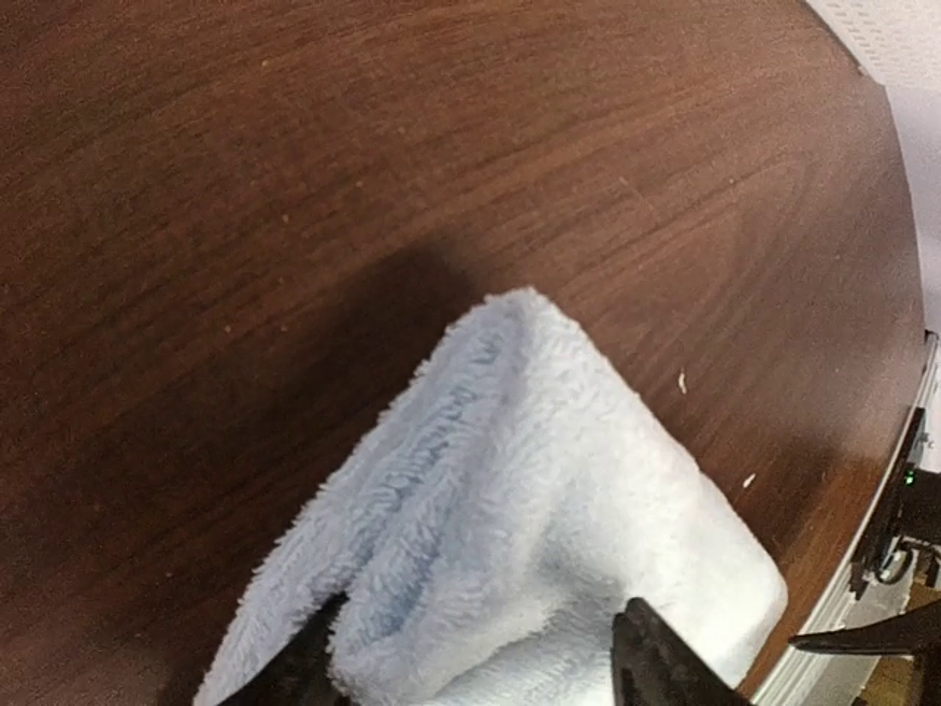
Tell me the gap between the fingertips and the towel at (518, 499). Around 1.5 inches, I'd say.
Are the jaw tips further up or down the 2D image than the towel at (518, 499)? The jaw tips are further down in the 2D image.
